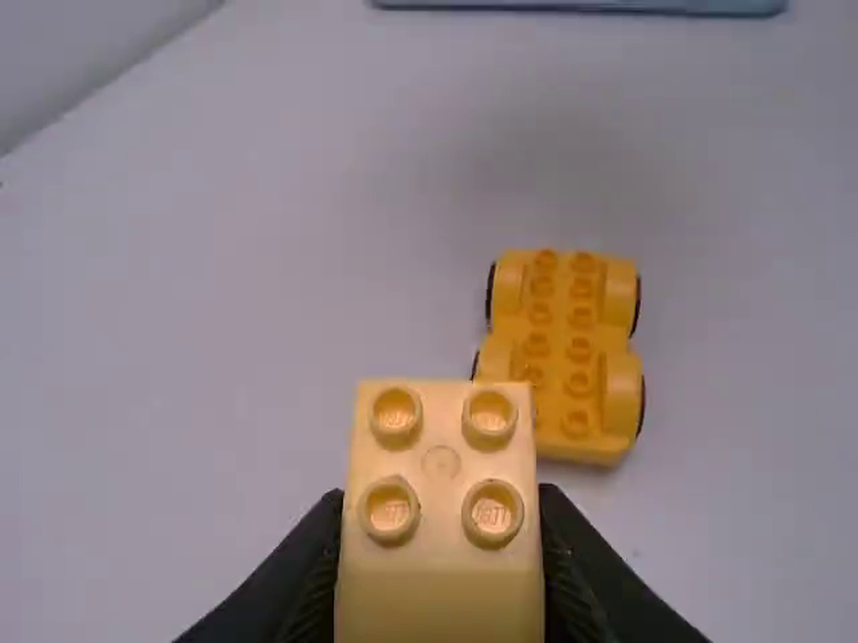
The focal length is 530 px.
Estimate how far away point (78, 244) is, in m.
0.294
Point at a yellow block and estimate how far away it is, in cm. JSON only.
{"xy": [443, 549], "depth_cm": 8.0}
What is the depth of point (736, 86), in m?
0.354
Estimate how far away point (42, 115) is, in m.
0.412
